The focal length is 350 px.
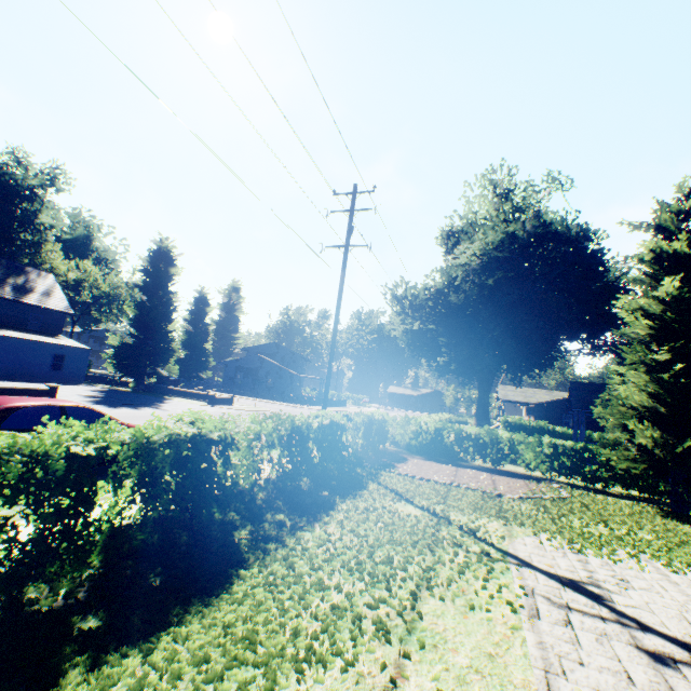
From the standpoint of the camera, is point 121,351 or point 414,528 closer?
point 414,528

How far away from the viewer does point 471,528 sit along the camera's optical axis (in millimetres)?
7582

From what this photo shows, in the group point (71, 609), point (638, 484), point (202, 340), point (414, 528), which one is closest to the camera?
point (71, 609)

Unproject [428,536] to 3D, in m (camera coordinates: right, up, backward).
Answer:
(1.67, -3.85, -6.99)

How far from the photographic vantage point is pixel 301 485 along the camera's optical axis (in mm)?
8984

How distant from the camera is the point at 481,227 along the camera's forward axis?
2950 centimetres

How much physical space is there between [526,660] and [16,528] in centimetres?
560

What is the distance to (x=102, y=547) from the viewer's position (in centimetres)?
482

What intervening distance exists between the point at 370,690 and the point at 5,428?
7255 millimetres

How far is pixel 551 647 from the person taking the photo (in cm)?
411

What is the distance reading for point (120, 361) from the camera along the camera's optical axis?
107ft

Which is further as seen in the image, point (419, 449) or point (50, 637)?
point (419, 449)

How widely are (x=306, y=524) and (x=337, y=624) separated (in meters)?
3.02

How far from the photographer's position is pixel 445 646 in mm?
3895

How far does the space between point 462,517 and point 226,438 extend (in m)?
6.08

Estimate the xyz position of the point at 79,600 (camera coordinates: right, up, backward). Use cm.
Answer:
(-291, -280, -378)

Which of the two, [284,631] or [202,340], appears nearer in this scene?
[284,631]

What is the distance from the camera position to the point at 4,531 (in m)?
3.44

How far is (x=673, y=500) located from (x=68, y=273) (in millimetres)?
59668

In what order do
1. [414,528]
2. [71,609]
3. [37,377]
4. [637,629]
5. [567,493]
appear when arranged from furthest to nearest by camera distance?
1. [37,377]
2. [567,493]
3. [414,528]
4. [637,629]
5. [71,609]

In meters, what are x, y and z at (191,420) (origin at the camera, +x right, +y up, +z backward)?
(-2.92, -1.43, -6.56)

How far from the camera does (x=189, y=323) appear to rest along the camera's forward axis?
53.6m

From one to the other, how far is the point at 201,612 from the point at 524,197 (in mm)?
31209
